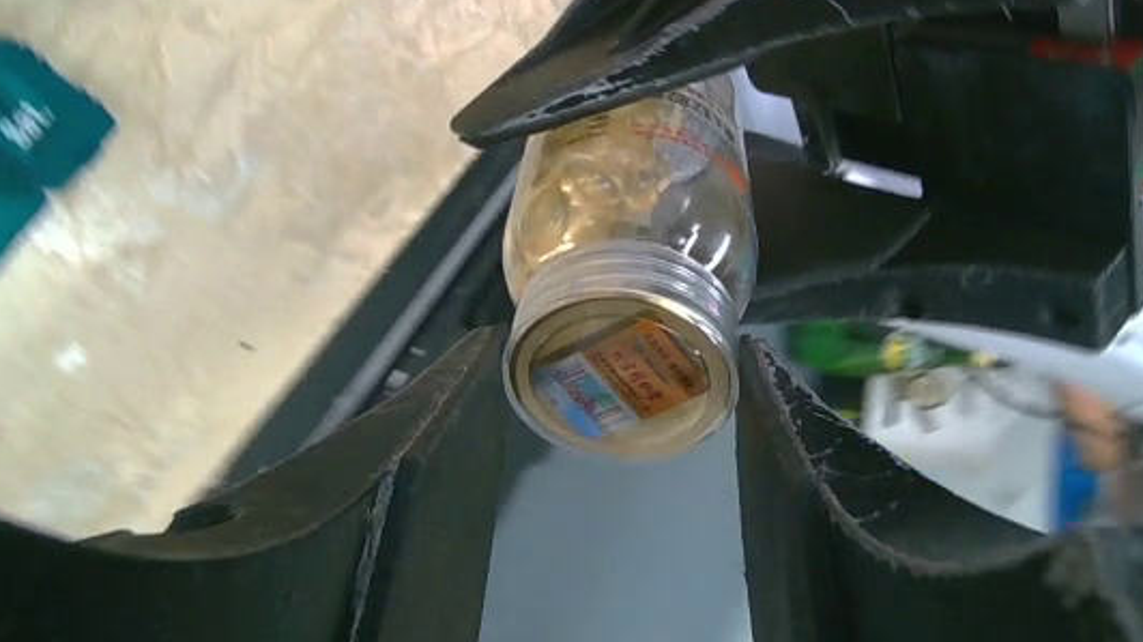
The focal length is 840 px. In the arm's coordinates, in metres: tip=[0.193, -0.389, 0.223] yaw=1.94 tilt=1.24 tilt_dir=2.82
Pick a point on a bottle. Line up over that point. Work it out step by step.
Bottle: at (632, 239)
Where the gripper would land: (9, 274)
Gap right in the image ≈ -0.005 m (measured in the arm's xy plane; from this camera angle, the point appears right of the landing spot)
Gap up in the image ≈ 0.018 m
Image right, in the arm's axes = (cos(yaw), sin(yaw)) = (cos(1.94), sin(1.94)) = (-0.361, 0.933)
Image up, in the arm's axes = (-sin(yaw), cos(yaw)) = (-0.933, -0.361)
Move = gap right · image right + gap up · image up = -0.005 · (-0.361, 0.933) + 0.018 · (-0.933, -0.361) = (-0.015, -0.011) m
Goal = tip + move = (0.193, -0.389) + (-0.015, -0.011) = (0.178, -0.400) m
Length of the move = √((-0.015)² + (-0.011)²) = 0.019 m
Lined up already (within 0.02 m)? 0.019 < 0.02, so yes
